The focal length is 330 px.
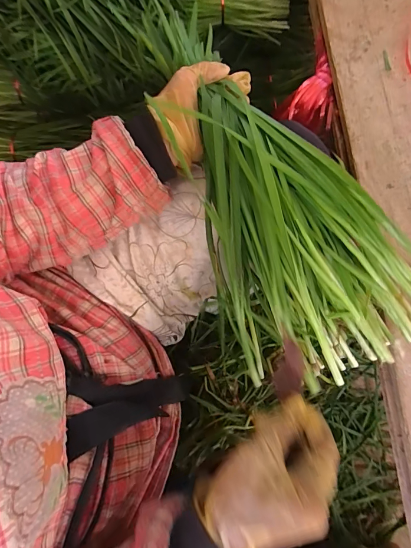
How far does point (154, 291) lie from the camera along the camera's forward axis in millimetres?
375

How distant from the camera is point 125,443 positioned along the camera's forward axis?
0.33 meters

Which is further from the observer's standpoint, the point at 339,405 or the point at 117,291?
the point at 339,405

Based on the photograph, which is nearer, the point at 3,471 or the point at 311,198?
the point at 3,471

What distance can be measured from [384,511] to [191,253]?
2.207 feet

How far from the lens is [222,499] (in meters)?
0.23

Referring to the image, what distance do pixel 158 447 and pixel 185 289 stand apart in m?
0.18

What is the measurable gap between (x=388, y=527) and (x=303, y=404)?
0.61 metres

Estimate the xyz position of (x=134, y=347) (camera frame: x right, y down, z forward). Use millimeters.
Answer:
(-75, 77, 359)

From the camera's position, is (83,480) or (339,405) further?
(339,405)

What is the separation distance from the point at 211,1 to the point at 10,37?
331 mm

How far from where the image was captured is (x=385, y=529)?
2.137 ft

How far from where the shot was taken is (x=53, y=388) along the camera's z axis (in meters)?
0.26

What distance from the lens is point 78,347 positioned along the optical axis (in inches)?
12.58

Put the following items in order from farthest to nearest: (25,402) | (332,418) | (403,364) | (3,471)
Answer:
1. (332,418)
2. (403,364)
3. (25,402)
4. (3,471)

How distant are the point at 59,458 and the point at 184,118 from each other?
0.30 meters

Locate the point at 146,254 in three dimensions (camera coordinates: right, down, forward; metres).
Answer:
(-0.065, -0.023, 0.365)

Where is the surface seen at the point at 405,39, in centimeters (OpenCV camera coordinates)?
(26.4, -31.0, 40.5)

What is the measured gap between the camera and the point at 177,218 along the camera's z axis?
0.35 meters

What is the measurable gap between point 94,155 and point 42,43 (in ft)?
1.28

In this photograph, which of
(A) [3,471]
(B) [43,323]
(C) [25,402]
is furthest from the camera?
(B) [43,323]

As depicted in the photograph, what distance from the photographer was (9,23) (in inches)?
20.43

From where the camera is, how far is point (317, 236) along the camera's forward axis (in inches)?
11.62
